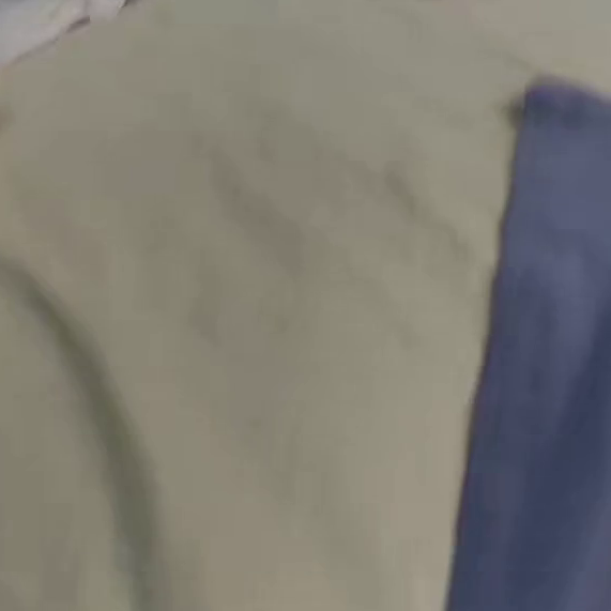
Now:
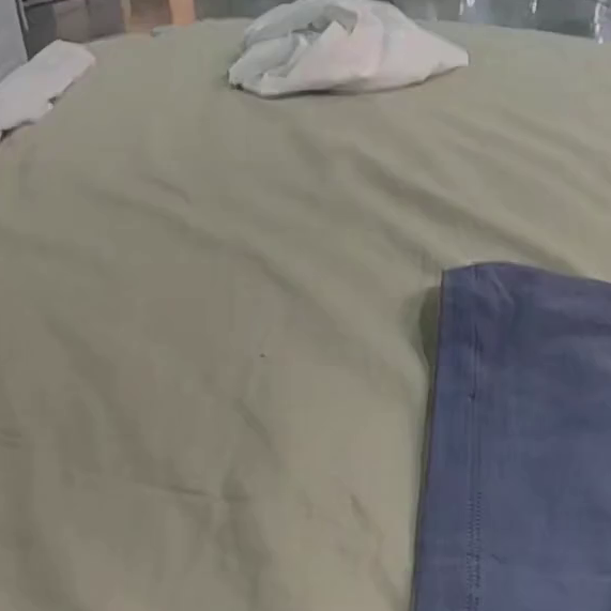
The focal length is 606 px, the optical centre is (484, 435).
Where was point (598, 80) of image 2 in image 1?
out of view
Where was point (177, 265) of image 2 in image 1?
[324, 73]
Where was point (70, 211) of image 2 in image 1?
[218, 43]
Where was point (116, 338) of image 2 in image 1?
[285, 105]
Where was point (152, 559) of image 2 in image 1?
[333, 200]
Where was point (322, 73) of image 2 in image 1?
out of view
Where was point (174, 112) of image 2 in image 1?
out of view
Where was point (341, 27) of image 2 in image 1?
out of view
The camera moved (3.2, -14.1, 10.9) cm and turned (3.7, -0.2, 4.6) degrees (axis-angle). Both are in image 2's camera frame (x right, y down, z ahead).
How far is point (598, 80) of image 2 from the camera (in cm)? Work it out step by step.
Same point in image 1: out of view, so can't triangulate
Estimated depth ≈ 57.2 cm
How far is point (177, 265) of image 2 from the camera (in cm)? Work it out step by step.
Same point in image 1: (324, 73)
Lens distortion: too large to triangulate
Estimated depth ≈ 30.4 cm
